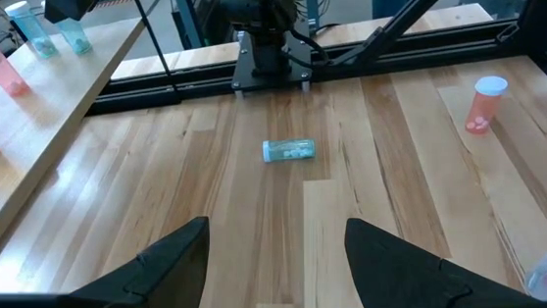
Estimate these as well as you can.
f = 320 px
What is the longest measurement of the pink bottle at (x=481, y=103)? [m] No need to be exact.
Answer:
0.07 m.
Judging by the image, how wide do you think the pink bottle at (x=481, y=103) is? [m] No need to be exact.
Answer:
0.03 m.
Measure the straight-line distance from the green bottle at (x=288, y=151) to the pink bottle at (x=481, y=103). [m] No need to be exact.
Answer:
0.22 m.
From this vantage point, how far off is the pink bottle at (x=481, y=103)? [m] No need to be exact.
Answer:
0.34 m.
